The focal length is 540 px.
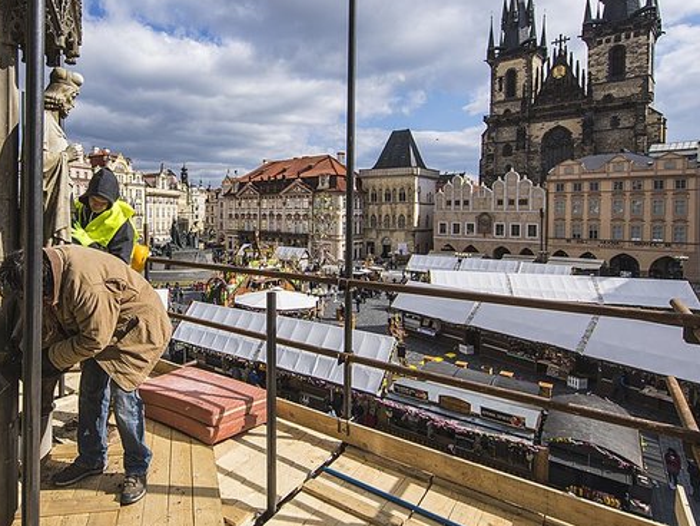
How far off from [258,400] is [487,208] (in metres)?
58.2

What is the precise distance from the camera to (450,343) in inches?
1069

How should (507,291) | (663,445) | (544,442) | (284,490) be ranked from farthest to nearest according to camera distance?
(507,291)
(663,445)
(544,442)
(284,490)

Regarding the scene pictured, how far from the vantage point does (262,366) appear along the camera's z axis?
14867 millimetres

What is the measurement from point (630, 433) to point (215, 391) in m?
11.2

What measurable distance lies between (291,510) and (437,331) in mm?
24941

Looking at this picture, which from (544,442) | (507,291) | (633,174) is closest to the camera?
(544,442)

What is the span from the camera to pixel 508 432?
45.7 ft

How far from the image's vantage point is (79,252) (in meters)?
3.13

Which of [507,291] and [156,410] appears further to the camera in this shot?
[507,291]

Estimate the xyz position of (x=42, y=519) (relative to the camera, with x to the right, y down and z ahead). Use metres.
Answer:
(-1.94, 1.62, 3.17)

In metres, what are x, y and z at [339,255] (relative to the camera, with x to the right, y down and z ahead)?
(-1.83, -0.88, 60.13)

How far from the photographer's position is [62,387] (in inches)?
186

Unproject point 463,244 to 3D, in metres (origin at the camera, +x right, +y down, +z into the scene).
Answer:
(10.79, -2.20, 62.56)

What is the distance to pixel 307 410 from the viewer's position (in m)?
5.07

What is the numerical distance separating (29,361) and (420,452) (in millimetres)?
2999

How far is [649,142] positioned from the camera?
6429cm

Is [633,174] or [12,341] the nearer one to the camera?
[12,341]

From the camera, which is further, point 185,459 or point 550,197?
point 550,197

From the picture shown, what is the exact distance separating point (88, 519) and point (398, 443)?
94.7 inches

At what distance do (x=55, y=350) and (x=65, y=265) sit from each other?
0.54m

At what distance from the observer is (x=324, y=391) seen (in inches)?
619

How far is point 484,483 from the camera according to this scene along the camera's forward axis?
4214 millimetres
